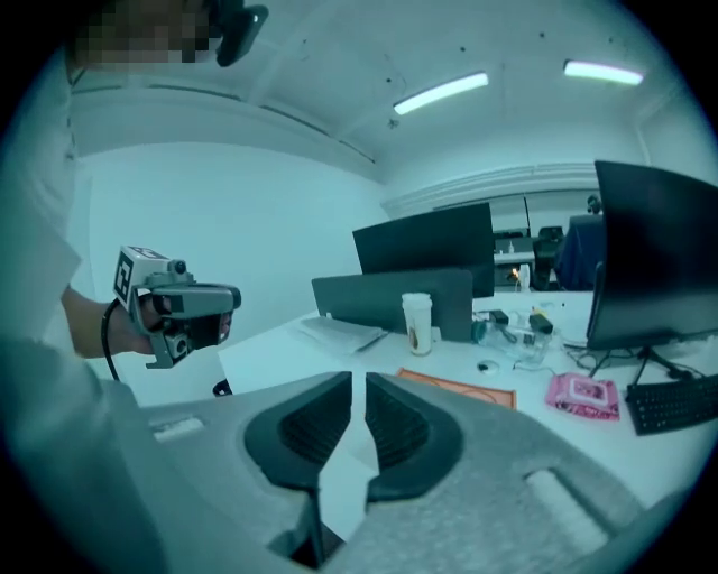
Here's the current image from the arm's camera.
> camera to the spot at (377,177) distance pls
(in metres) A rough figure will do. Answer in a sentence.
The image puts the spot at (377,177) at a depth of 3.4 m.
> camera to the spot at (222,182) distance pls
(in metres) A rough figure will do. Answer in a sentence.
The image puts the spot at (222,182) at a depth of 1.2 m.
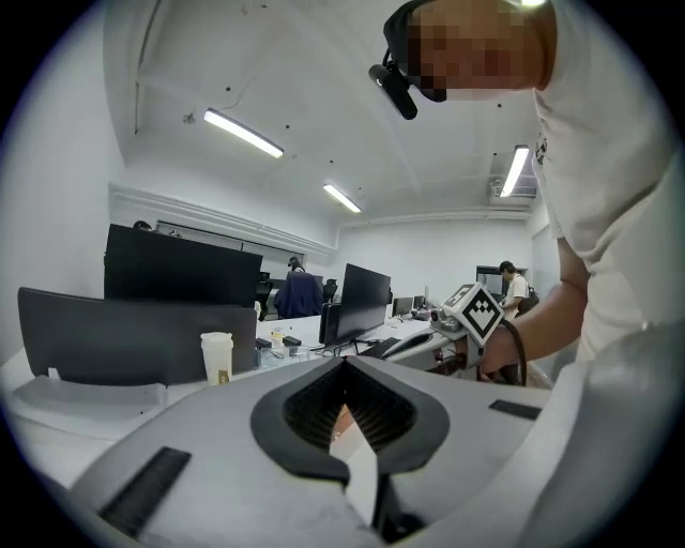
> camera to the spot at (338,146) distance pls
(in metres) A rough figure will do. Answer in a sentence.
The image puts the spot at (338,146) at a depth of 2.5 m.
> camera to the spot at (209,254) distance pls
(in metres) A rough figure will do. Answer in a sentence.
The image puts the spot at (209,254) at a depth of 0.5 m.
